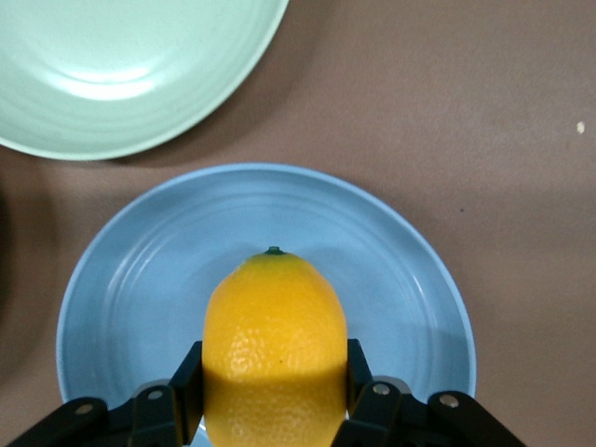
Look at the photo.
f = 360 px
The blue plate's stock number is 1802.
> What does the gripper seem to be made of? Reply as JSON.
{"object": "gripper", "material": "black plastic with metal screws"}
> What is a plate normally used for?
A plate is normally used for serving and eating food.
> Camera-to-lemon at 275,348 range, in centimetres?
12 cm
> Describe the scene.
A black two-fingered gripper is at a yellow lemon, over a light blue plate. Part of a pale green plate shows at the upper left. Both plates rest on a plain brownish surface.
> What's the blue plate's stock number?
The blue plate's stock number is 1802.
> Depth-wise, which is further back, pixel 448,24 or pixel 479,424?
pixel 448,24
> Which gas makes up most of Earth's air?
Nitrogen
